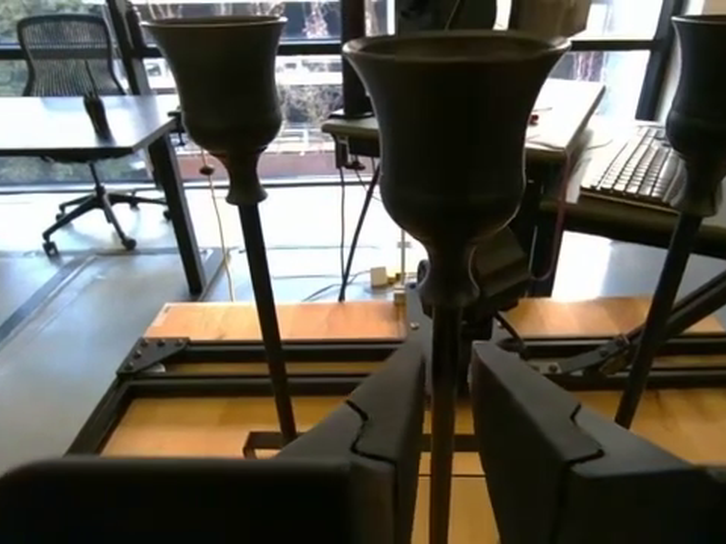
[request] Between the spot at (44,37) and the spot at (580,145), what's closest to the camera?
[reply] The spot at (580,145)
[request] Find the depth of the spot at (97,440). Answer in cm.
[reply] 48.8 cm
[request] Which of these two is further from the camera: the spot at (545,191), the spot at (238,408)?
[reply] The spot at (545,191)
